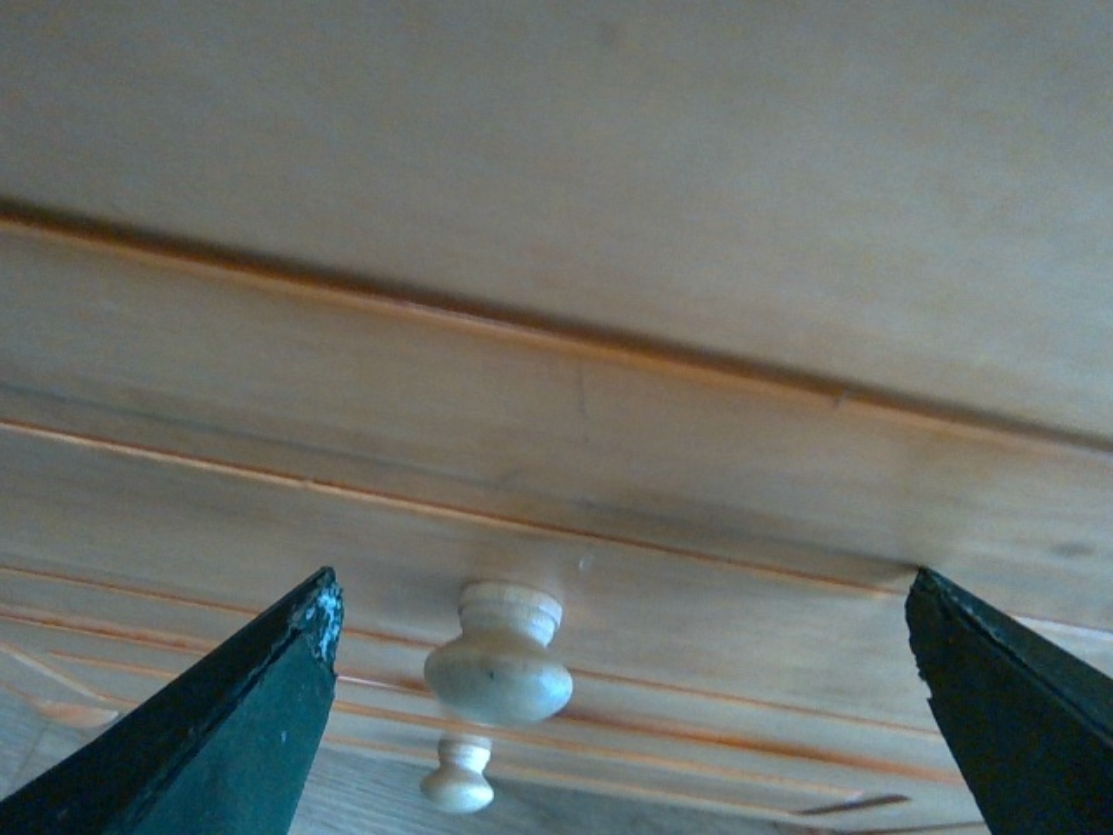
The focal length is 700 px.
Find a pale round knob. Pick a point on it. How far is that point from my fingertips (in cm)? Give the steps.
Where the fingertips would meet: at (611, 581), depth ≈ 10.0 cm
Pale round knob: at (498, 653), depth ≈ 10.6 cm
Forward = object depth - fingertip depth = 10.6 - 10.0 = 0.6 cm
Right of the fingertips ≈ -1.7 cm
Down from the fingertips ≈ 1.2 cm
Distance = √(forward² + right² + down²) = √(0.6² + (-1.7)² + 1.2²) = 2.2 cm
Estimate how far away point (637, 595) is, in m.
0.112
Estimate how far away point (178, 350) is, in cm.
6.8
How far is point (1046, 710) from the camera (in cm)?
7.4
